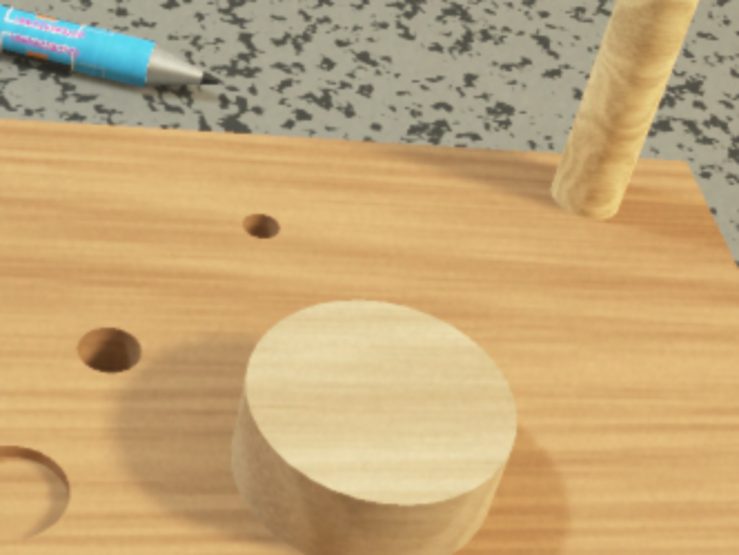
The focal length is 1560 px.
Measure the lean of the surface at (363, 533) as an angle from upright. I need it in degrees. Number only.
0
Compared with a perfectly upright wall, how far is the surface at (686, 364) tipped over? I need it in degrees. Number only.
90
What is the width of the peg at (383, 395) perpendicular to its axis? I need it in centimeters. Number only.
5
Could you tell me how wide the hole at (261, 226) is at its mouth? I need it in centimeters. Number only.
1
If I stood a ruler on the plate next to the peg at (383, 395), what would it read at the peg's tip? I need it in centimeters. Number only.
2
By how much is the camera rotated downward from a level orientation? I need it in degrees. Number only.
41
